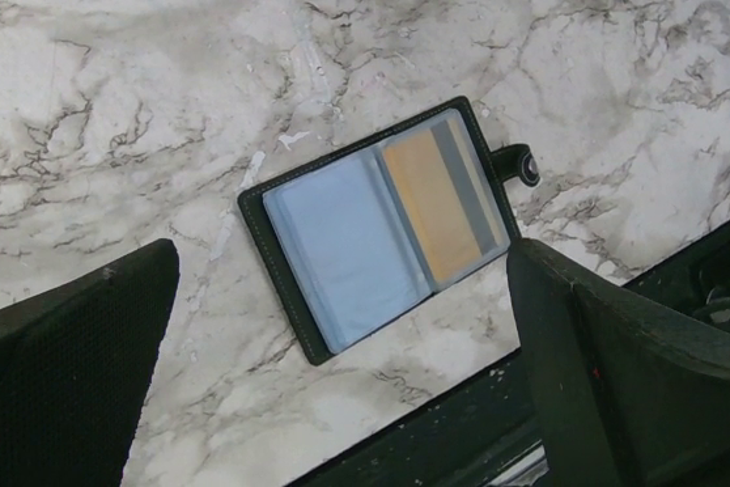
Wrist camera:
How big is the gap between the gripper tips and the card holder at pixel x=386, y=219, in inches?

Around 6.9 inches, I'd say.

